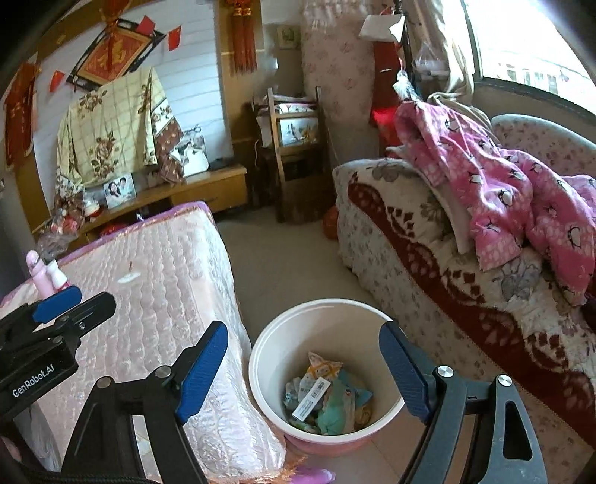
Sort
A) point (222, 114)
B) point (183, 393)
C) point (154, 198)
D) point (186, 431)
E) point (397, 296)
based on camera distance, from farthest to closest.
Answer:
point (222, 114) > point (154, 198) > point (397, 296) > point (186, 431) > point (183, 393)

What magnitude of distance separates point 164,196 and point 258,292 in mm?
931

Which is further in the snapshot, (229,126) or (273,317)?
(229,126)

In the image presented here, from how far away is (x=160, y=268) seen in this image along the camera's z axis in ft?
1.435

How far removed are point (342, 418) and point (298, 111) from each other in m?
1.531

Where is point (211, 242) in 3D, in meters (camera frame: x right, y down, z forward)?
(-0.238, -0.060, 0.585)

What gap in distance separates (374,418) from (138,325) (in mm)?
499

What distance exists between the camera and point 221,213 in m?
1.757

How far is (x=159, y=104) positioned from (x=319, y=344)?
1679 mm

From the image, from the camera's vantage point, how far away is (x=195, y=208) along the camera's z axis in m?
0.721

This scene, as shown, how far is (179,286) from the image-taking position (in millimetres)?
381

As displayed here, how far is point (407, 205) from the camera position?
22.24 inches

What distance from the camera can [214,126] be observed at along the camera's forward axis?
56.50 inches

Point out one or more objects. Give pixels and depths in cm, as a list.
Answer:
- pink quilted bed (156, 298): 35.8 cm

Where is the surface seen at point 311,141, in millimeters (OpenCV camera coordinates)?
(77, -813, 1363)

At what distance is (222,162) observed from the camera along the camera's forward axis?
1556 mm

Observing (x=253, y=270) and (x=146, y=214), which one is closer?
(x=253, y=270)

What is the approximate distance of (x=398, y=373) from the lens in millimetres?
85
